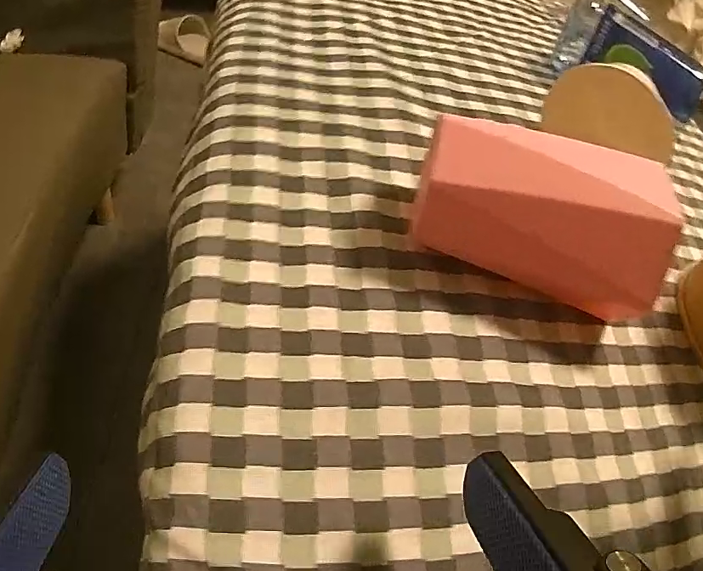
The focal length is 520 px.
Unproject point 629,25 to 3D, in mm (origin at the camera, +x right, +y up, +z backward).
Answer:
(200, 179, -295)

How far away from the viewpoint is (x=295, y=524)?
131mm

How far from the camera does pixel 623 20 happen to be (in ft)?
0.97

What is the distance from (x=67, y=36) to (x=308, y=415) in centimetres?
71.0

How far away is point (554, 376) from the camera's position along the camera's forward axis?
0.596ft

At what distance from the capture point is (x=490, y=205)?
0.17 m

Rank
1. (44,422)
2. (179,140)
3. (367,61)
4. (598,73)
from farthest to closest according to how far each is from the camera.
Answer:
(179,140)
(44,422)
(367,61)
(598,73)

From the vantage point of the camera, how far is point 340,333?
17.2 cm

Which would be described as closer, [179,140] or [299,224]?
[299,224]

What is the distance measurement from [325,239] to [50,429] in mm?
586

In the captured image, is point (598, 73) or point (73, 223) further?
point (73, 223)

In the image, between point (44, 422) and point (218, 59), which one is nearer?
point (218, 59)

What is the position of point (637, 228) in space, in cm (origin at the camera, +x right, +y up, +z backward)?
(10.1, 2.0, -16.3)

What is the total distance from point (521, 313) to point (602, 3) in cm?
26.3

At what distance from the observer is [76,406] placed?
0.62m

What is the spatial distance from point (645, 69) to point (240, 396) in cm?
33.1

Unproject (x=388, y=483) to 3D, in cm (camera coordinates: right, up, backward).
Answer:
(1.2, -5.7, -14.5)

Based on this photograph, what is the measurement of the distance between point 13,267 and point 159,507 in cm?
38.8

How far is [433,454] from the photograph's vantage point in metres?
0.15

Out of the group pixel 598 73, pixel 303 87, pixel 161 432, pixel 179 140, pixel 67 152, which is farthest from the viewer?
pixel 179 140

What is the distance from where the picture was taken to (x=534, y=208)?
168 millimetres

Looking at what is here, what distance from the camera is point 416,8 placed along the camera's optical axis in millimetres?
365

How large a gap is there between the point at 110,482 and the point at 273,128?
0.54 metres
